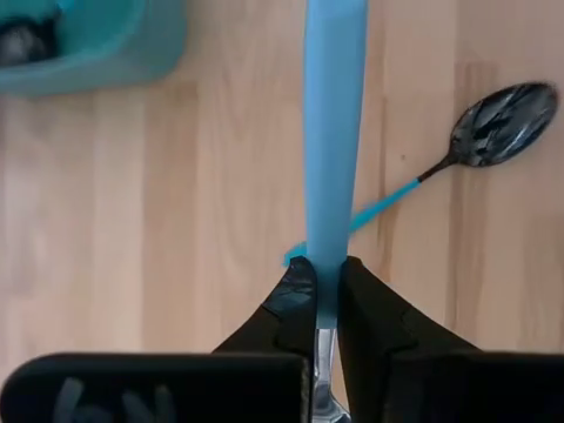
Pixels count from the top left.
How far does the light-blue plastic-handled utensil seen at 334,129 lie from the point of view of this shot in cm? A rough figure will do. 9
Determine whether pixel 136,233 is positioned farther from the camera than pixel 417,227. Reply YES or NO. YES
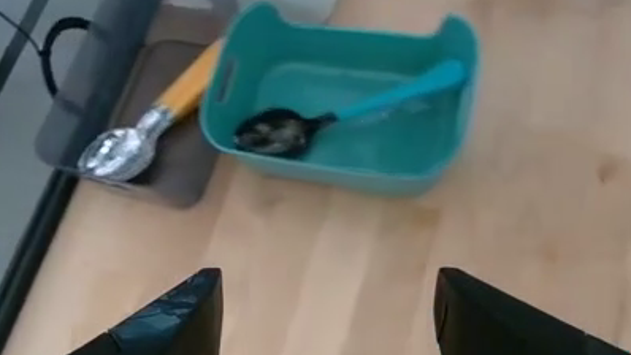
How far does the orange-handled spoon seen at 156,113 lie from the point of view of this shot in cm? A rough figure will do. 50
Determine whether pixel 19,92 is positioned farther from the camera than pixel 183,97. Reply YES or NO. YES
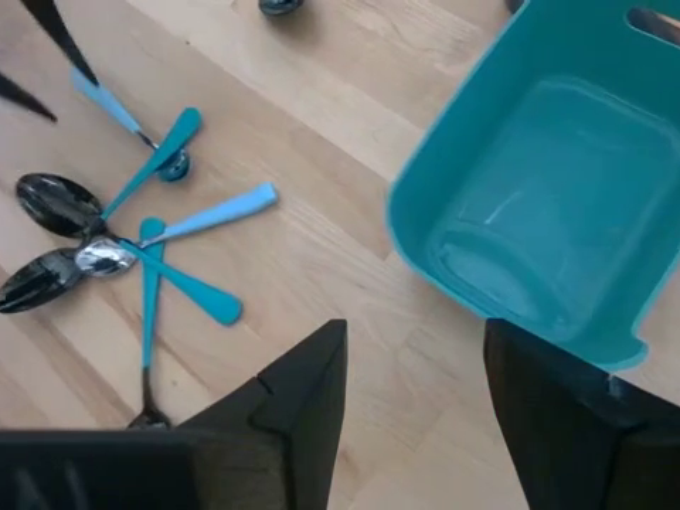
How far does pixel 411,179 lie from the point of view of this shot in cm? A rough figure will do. 25
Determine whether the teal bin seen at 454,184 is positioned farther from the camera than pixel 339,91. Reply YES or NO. NO
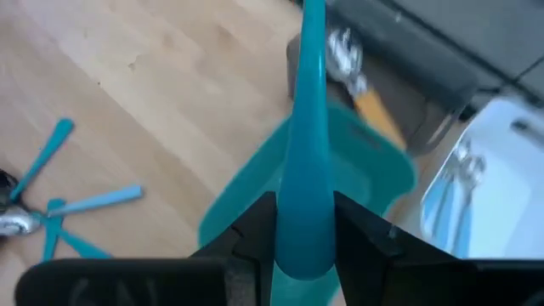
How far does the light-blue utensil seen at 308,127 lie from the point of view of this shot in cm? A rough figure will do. 9
